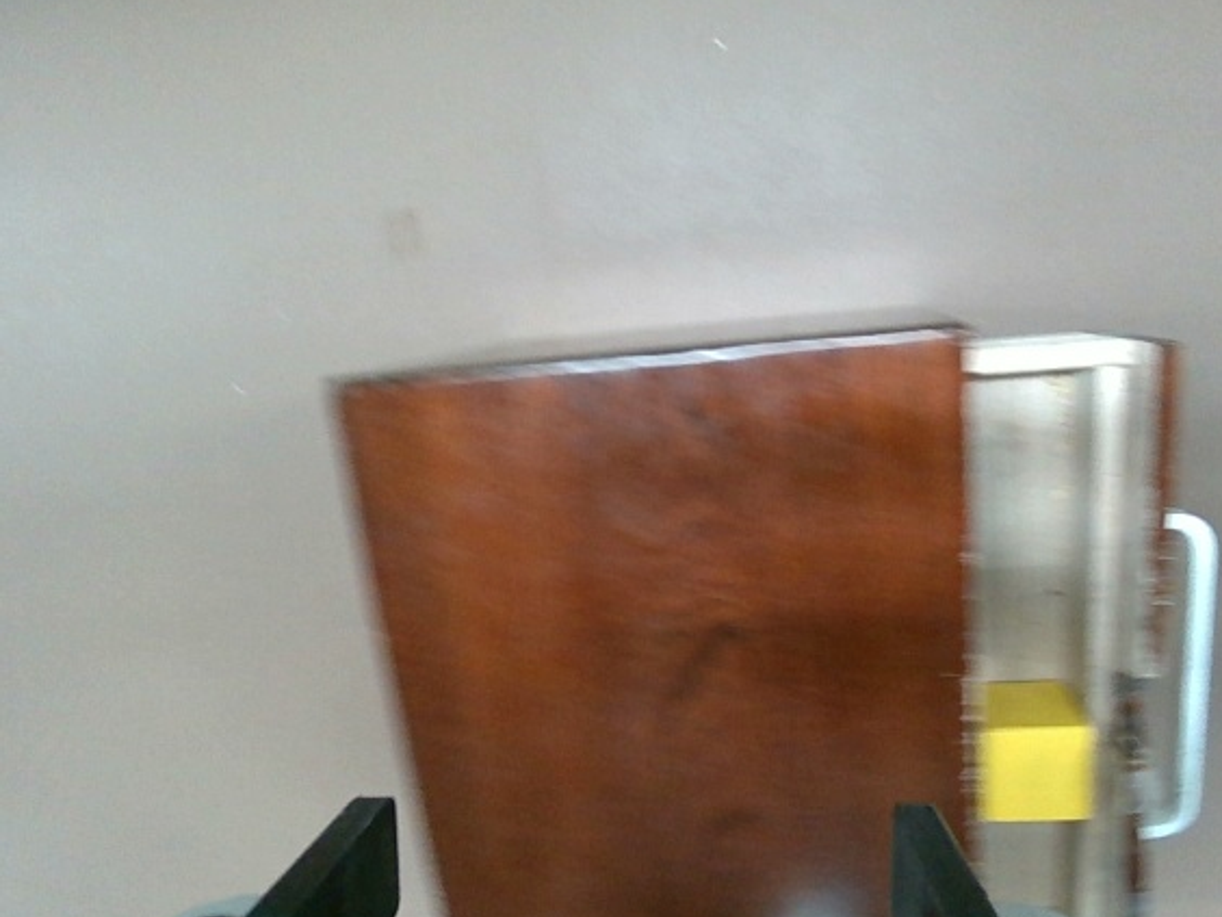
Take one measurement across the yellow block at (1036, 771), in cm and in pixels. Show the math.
Real span ≈ 6.5 cm
Edge pixels: (1036, 681), (1036, 822)
Span in pixels = 822 - 681 = 141 px
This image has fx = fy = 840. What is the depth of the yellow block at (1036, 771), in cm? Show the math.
Distance from the camera = focal length × real span / span in pixels = 840 × 6.5 / 141 = 38.7 cm
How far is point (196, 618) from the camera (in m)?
0.639
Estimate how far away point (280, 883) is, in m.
0.120
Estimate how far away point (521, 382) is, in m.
0.334
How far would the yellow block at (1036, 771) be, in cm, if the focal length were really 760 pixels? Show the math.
Distance from the camera = focal length × real span / span in pixels = 760 × 6.5 / 141 = 35.0 cm
